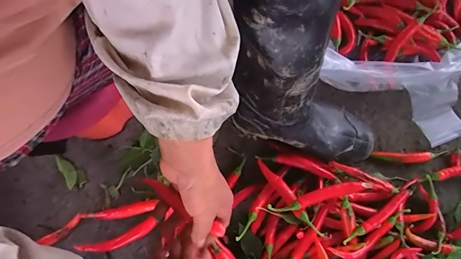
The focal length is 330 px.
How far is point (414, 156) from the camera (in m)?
0.578
